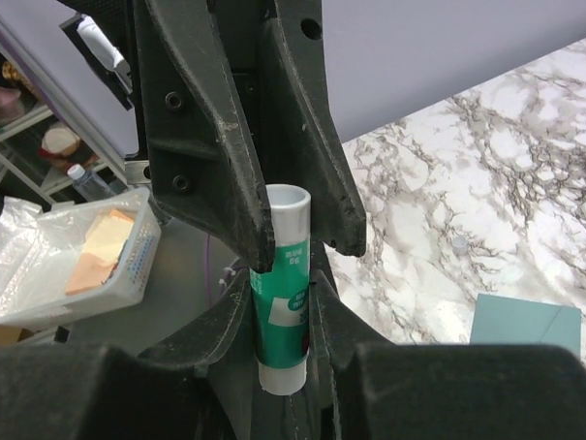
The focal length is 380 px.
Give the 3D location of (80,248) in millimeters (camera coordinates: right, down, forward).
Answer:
(-485, 66, 871)

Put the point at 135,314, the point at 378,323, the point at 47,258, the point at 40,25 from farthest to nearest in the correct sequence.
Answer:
1. the point at 47,258
2. the point at 135,314
3. the point at 40,25
4. the point at 378,323

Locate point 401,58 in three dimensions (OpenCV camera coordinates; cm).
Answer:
(21.7, -32.2, 75.8)

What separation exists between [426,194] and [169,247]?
53.2cm

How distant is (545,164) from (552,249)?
165 millimetres

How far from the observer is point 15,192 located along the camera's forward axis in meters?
2.459

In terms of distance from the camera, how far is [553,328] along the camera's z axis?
1.395 feet

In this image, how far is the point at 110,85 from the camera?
469 millimetres

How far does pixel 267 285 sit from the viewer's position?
0.115 m

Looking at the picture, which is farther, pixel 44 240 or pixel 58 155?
pixel 58 155

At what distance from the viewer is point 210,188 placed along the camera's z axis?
0.134 metres

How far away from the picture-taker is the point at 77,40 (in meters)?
0.429

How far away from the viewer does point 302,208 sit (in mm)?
108

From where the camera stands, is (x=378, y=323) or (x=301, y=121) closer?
(x=301, y=121)

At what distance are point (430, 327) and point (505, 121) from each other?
421 mm

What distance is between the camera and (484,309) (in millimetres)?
473

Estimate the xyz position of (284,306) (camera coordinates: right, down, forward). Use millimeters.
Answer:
(-3, 27, 118)

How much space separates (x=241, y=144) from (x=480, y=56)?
0.850m

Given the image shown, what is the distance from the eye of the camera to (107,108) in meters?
0.705

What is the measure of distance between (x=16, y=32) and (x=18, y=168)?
216.8cm

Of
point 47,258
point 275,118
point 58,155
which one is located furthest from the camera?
point 58,155

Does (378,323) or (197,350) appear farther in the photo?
(378,323)

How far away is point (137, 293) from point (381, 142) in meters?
0.563
